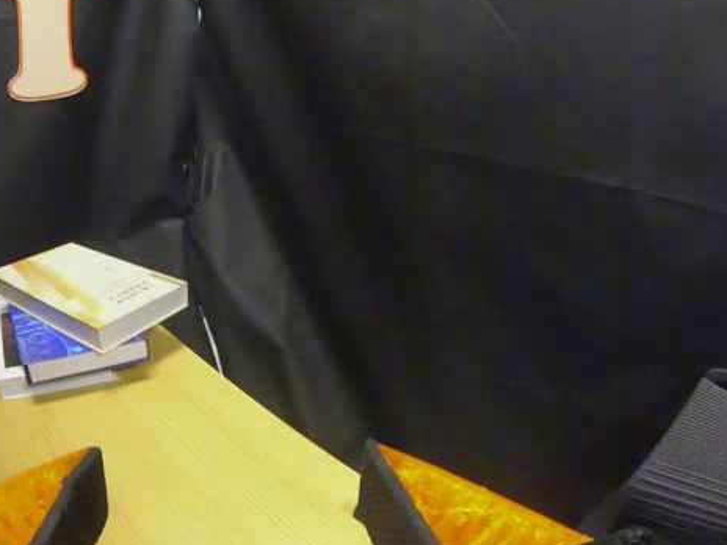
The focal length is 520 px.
Which object has the greater depth, the surface at (180, 495) or the surface at (539, 13)? Answer: The surface at (539, 13)
Camera distance of the surface at (218, 494)? Answer: ~47.1 centimeters
What's the camera's distance to the surface at (138, 177)? Answer: ~94.7 centimeters
Where along the depth axis is the surface at (185, 534), counting from the camera? Answer: ~41.0 centimeters
